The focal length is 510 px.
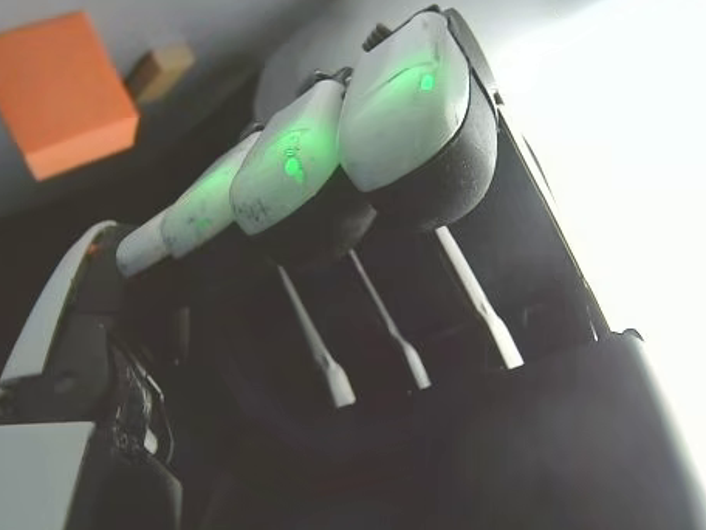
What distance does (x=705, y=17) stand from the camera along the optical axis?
30.3 cm

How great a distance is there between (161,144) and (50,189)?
13.3 cm

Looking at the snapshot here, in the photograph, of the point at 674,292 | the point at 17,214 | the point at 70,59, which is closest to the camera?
the point at 70,59

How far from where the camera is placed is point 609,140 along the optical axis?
0.357m

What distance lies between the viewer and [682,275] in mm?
366

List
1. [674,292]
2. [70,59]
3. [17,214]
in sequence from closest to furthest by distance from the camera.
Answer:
[70,59] → [674,292] → [17,214]

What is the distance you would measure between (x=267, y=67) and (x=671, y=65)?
327mm

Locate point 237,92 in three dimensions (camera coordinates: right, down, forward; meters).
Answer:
(-0.121, -0.180, 0.555)

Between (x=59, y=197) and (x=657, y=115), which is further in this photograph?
(x=59, y=197)

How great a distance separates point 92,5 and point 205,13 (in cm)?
8.9

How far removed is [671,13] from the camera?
0.311 meters

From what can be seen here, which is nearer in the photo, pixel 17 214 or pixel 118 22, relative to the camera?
pixel 118 22

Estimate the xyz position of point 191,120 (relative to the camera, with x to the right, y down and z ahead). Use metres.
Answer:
(-0.179, -0.159, 0.582)

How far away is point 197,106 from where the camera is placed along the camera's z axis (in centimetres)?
54.2

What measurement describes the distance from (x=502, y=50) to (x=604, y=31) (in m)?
0.063

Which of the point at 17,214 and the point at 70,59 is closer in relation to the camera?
the point at 70,59

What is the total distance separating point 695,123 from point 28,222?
65.8 centimetres

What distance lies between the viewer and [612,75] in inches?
13.41

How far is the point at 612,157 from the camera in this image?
361 millimetres

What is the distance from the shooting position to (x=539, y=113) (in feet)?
1.222

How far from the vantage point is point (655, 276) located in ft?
1.232

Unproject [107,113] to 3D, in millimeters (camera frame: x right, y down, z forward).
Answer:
(-127, -78, 271)

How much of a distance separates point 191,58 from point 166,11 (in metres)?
0.070
